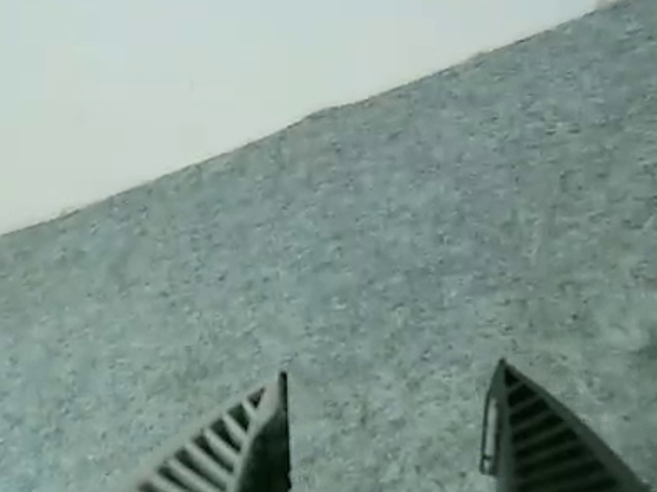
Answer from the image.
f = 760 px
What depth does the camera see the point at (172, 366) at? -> 38.1 centimeters.
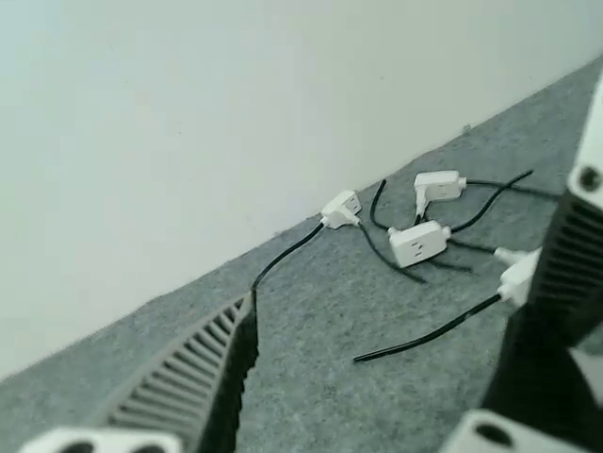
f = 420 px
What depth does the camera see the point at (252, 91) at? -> 49.9 centimeters.
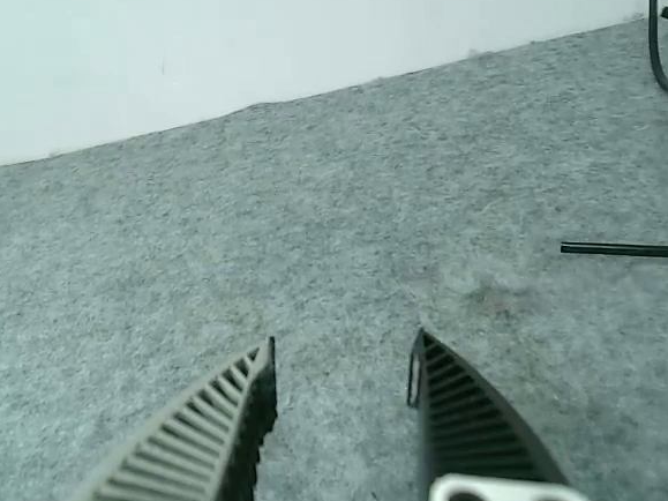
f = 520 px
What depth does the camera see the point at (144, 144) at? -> 45.4 centimeters.
